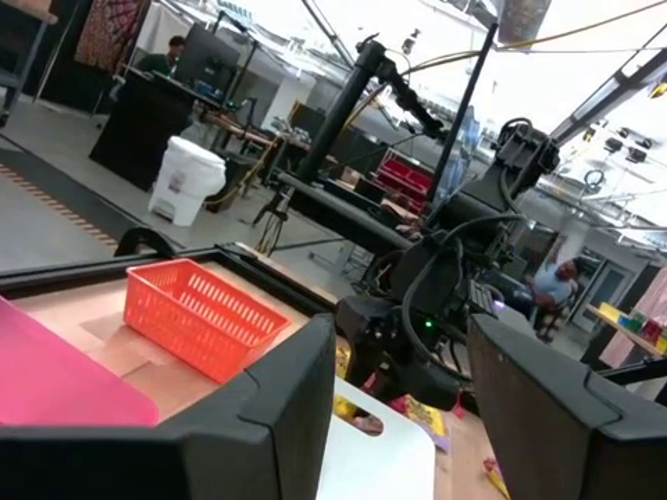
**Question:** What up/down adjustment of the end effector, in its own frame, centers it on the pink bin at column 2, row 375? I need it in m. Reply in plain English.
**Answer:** The TCP, moving up or down in the gripper's own frame to center on the pink bin at column 2, row 375, needs to go 0.12m down.

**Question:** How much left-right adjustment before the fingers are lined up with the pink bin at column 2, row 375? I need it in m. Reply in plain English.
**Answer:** For the fingers to line up with the pink bin at column 2, row 375, the hand should shift 0.24m left.

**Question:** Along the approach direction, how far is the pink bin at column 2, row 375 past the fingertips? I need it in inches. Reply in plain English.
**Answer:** Measured along the approach axis, the fingertips are short of the pink bin at column 2, row 375 by 6in.

